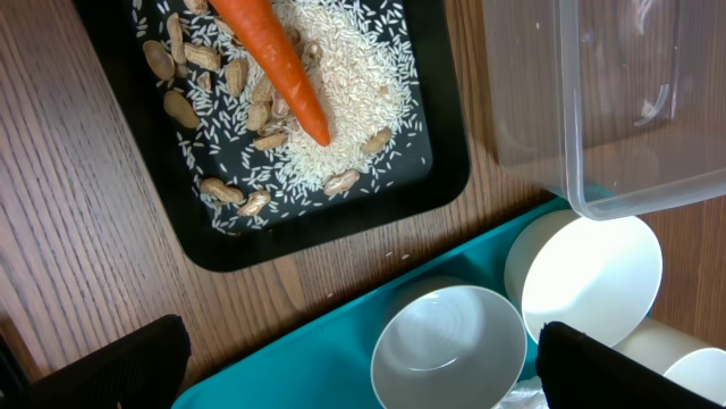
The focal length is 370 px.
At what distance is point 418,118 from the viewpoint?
0.263 m

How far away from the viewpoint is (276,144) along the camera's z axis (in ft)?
0.792

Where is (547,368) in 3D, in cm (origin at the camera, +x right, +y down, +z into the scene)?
(4.5, 4.0, 9.1)

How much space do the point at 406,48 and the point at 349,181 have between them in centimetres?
9.8

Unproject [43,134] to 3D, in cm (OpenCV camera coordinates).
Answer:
(-19.7, -4.3, 22.4)

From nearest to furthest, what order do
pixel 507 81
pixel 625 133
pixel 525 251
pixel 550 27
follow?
pixel 550 27 → pixel 507 81 → pixel 525 251 → pixel 625 133

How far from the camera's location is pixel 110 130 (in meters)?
0.231

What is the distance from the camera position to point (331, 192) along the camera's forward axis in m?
0.263

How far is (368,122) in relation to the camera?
25.0 cm

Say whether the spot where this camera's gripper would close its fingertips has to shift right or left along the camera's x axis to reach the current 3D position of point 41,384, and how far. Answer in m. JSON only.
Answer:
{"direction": "left", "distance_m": 0.051}

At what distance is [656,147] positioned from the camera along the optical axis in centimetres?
29.3

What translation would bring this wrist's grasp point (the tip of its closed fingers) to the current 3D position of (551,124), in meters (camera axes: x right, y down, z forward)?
(0.102, -0.077, 0.102)

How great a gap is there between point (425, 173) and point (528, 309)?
15.2 centimetres

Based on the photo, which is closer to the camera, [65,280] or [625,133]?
[65,280]

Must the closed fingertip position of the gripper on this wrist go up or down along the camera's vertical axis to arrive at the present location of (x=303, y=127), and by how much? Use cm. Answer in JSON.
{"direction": "up", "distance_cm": 8.2}

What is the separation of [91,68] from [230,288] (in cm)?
16.6

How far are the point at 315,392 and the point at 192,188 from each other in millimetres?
195

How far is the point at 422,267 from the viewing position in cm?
28.4

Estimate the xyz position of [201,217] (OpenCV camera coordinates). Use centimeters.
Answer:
(-11.0, 0.8, 24.8)

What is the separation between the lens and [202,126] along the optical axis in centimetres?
23.7

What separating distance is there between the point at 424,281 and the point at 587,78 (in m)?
0.201

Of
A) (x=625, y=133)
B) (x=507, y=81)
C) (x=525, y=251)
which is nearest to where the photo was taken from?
(x=507, y=81)

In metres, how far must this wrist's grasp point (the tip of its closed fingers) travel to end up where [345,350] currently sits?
0.224

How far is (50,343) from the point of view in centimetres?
25.8

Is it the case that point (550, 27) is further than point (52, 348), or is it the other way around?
point (52, 348)

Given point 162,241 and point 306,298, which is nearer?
point 162,241

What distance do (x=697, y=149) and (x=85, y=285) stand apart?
1.499 feet
